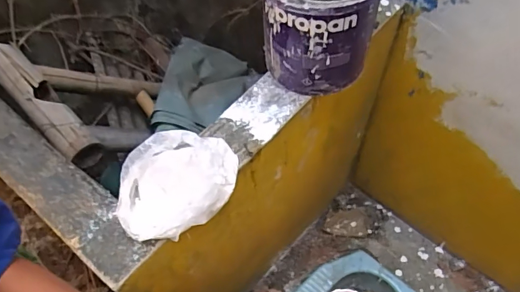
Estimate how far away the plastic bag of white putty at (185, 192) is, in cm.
63.4
